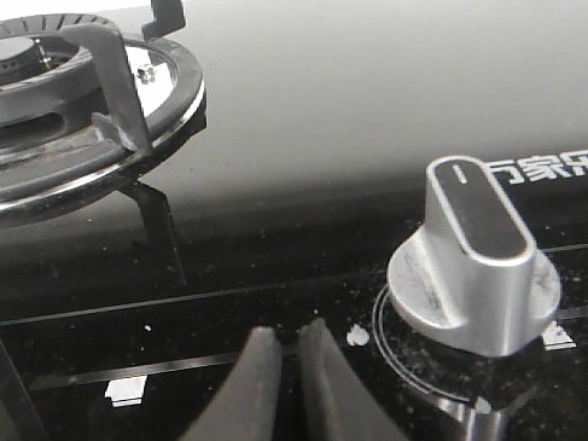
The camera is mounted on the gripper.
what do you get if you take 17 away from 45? 28
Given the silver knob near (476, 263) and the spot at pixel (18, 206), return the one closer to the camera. the silver knob near (476, 263)
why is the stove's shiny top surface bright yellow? it's not yellow, it's black
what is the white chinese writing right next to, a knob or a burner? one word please knob
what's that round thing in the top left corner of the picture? it's a gas stove burner with a pan support.
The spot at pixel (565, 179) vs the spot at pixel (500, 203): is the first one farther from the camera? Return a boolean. true
